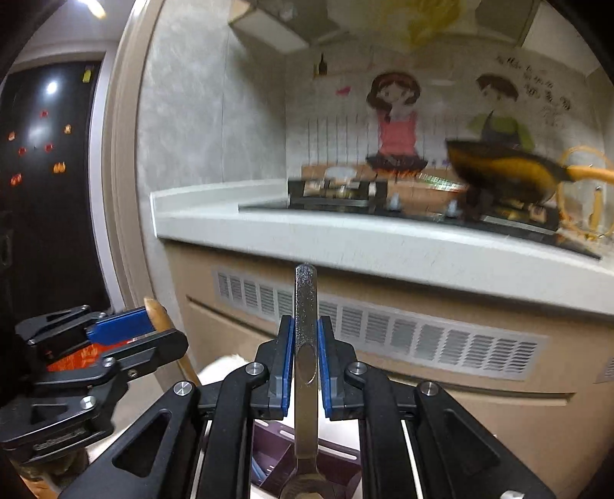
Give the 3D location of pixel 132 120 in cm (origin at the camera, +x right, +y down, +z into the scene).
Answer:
(-39.7, -31.9, 35.9)

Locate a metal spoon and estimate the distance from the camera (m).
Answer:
(306, 345), 0.097 m

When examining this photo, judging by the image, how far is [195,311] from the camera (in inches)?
21.55

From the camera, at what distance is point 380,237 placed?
0.24 metres

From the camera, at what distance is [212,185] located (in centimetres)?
63.5

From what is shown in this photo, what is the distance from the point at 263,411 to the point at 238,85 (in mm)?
859

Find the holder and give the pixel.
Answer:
(276, 464)

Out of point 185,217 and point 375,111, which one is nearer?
point 185,217

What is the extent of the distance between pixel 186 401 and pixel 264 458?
302mm

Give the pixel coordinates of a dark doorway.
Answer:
[42, 192]

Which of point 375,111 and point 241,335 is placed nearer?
point 241,335

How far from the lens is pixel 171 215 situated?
1.471ft

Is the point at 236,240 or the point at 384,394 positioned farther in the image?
the point at 236,240

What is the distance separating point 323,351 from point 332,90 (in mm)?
938

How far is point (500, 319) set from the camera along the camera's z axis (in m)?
0.21

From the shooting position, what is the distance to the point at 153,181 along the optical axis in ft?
1.54

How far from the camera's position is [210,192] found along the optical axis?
0.62 m

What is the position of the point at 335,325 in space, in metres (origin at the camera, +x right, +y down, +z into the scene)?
(0.044, 0.097, 0.336)

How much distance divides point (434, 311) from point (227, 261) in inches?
13.66

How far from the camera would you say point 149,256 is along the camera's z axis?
499mm
